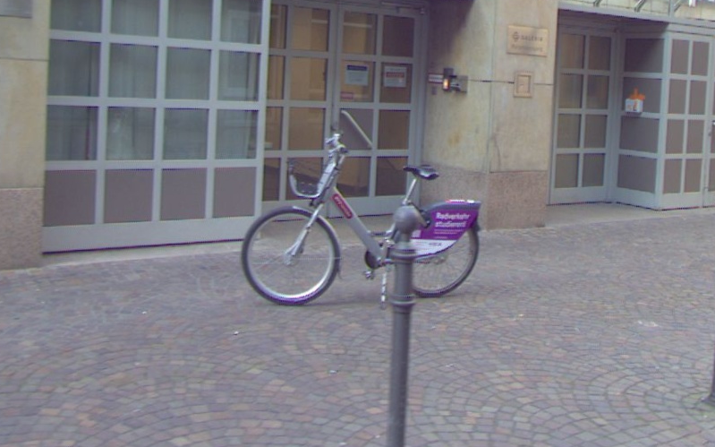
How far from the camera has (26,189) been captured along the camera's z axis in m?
6.53

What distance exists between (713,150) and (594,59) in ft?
6.61

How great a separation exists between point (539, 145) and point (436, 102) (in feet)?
3.91

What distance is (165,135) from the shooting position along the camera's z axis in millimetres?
7574

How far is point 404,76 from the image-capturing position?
9671 millimetres

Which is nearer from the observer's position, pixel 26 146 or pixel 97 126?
pixel 26 146

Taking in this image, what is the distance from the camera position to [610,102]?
38.1 ft

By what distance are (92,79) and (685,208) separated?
7320 millimetres

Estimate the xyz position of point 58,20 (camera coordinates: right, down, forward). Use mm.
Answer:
(-2362, -1542, 6876)

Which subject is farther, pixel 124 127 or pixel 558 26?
pixel 558 26

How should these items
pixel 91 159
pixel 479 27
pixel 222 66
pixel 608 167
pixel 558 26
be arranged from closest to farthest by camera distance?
pixel 91 159 → pixel 222 66 → pixel 479 27 → pixel 558 26 → pixel 608 167

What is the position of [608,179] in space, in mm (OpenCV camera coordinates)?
(3349, -574, 11728)

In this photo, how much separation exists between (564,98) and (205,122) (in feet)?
20.8

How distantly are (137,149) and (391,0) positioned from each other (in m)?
3.36

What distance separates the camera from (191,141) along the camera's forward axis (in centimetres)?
777

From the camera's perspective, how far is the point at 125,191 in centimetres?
727

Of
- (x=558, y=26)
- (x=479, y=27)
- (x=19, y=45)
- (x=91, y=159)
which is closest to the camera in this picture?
(x=19, y=45)

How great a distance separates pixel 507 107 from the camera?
9095 millimetres

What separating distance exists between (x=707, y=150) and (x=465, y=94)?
14.9 feet

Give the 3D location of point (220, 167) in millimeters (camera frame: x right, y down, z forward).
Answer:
(-1197, -474, 7751)

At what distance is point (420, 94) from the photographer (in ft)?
32.0

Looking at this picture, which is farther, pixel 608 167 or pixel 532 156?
pixel 608 167

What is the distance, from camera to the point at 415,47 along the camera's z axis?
381 inches
